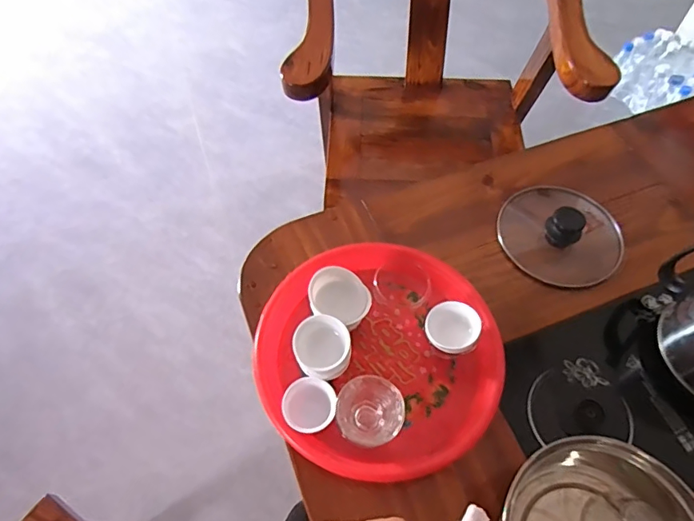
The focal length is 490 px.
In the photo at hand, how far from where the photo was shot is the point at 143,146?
1.920 metres

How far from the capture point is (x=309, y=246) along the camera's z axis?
626 millimetres

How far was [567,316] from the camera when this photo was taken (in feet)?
1.851

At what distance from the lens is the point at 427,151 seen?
1.142m

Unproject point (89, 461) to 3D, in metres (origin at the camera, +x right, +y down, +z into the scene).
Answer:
(-0.615, 0.481, 1.172)

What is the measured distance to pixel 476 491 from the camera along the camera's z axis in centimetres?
47.5

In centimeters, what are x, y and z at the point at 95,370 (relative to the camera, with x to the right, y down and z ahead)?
(-66.5, 29.1, 129.4)

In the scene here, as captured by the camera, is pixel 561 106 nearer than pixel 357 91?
No

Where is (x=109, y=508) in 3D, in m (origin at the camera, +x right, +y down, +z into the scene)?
(-0.537, 0.561, 1.106)

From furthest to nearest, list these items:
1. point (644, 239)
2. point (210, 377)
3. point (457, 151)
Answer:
point (210, 377) → point (457, 151) → point (644, 239)

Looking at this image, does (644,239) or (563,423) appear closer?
(563,423)

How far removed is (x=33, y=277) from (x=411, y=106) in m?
1.202

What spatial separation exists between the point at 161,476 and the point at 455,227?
0.937 metres

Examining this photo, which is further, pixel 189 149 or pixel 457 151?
pixel 189 149

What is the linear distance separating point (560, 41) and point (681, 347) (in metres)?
0.662

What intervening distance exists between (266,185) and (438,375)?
44.51 inches

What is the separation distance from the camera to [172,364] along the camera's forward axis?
1.295 m

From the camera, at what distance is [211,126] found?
179.5 centimetres

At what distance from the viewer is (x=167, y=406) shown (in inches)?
48.45

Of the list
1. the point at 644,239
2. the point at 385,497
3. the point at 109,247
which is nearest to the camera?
the point at 385,497

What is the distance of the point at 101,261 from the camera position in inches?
57.50

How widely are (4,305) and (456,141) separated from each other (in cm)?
134.3

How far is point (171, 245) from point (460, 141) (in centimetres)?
86.5
